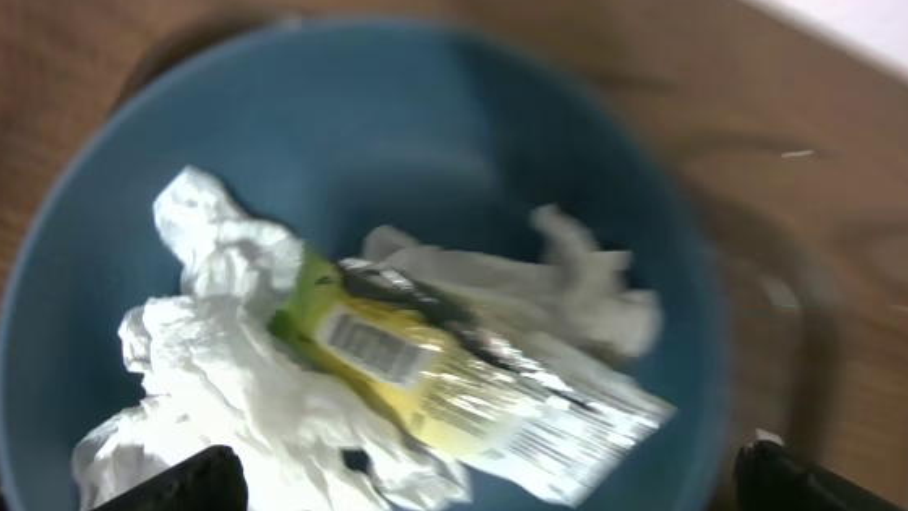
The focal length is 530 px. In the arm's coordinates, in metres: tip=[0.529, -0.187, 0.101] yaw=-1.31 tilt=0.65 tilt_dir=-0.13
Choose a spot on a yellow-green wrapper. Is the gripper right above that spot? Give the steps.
Yellow-green wrapper: at (436, 367)
Where the gripper would land: (421, 427)
Error right in the picture ≈ 0.003 m
Error up in the picture ≈ 0.018 m
Picture right, in the arm's axes = (cos(yaw), sin(yaw)) = (cos(-1.31), sin(-1.31)) = (0.258, -0.966)
Picture up, in the arm's axes = (-sin(yaw), cos(yaw)) = (0.966, 0.258)
Move = error right × picture right + error up × picture up = 0.003 × (0.258, -0.966) + 0.018 × (0.966, 0.258) = (0.018, 0.002) m
Target = tip + move = (0.529, -0.187) + (0.018, 0.002) = (0.547, -0.185) m
Distance to move = √(0.018² + 0.002²) = 0.018 m
Lined up (within 0.02 m)? 0.018 < 0.02, so yes
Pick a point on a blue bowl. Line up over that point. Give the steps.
Blue bowl: at (646, 206)
Where the gripper would land: (421, 427)
Error right in the picture ≈ 0.071 m
Error up in the picture ≈ 0.071 m
Picture right, in the arm's axes = (cos(yaw), sin(yaw)) = (cos(-1.31), sin(-1.31)) = (0.258, -0.966)
Picture up, in the arm's axes = (-sin(yaw), cos(yaw)) = (0.966, 0.258)
Move = error right × picture right + error up × picture up = 0.071 × (0.258, -0.966) + 0.071 × (0.966, 0.258) = (0.087, -0.050) m
Target = tip + move = (0.529, -0.187) + (0.087, -0.050) = (0.616, -0.237) m
Distance to move = √(0.087² + (-0.050)²) = 0.100 m
Already lined up (within 0.02 m)? 0.100 ≥ 0.02, so no
